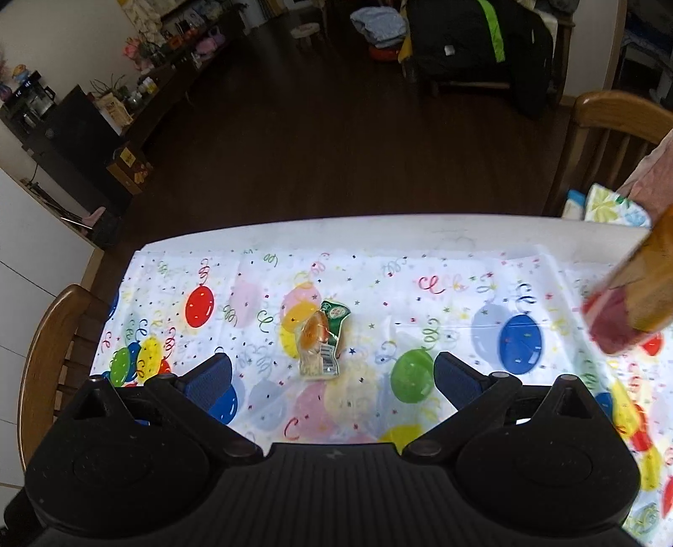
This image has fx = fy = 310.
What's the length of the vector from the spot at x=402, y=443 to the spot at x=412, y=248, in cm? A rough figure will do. Around 18 cm, point to point.
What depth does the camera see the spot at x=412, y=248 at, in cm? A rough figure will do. It's roughly 29 cm from the lens.
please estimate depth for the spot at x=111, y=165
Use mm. The depth is 1570 mm.
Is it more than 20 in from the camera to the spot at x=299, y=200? yep
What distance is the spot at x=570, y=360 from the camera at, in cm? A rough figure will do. Roughly 21 cm from the viewpoint.
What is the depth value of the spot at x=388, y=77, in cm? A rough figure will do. Approximately 163 cm.
